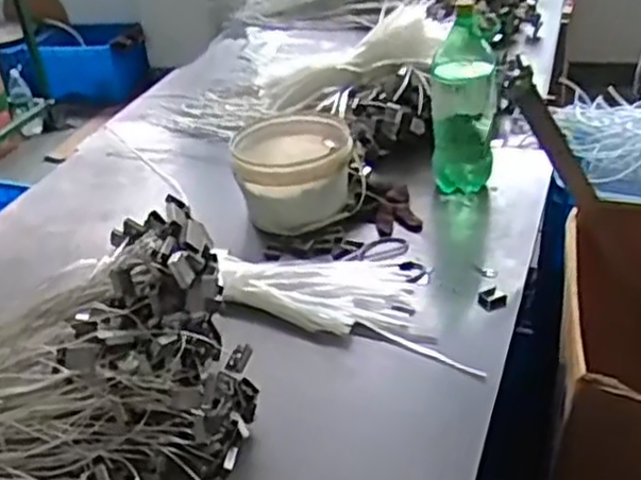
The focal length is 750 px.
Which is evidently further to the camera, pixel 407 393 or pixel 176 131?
pixel 176 131

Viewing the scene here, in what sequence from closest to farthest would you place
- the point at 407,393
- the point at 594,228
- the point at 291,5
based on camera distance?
the point at 407,393, the point at 594,228, the point at 291,5

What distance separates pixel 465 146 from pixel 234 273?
0.475 meters

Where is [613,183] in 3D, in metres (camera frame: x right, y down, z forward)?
(0.533, -0.103, 1.411)

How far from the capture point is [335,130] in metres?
1.404

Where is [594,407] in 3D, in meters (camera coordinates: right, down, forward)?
(0.324, 0.199, 0.908)

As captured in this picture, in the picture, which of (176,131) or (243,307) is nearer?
(243,307)

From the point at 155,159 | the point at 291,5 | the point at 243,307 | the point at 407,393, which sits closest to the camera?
the point at 407,393

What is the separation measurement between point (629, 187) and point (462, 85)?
1.239ft

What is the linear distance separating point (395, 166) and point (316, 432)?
70.9 cm

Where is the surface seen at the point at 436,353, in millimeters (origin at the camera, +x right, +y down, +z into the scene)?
(153, 151, 1009)

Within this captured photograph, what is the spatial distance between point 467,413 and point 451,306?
0.658 feet

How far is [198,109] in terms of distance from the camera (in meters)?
1.941

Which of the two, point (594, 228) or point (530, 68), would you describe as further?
point (530, 68)

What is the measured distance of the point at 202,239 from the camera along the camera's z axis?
0.911 m

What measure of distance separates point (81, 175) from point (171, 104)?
40.6 centimetres

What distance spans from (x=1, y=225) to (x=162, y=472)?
2.855 feet

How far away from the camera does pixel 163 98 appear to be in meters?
2.054

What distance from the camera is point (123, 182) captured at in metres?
1.633

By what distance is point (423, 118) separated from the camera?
158.6cm

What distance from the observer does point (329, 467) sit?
34.69 inches

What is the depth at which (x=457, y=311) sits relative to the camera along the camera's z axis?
1092mm

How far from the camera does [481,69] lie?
4.698 feet
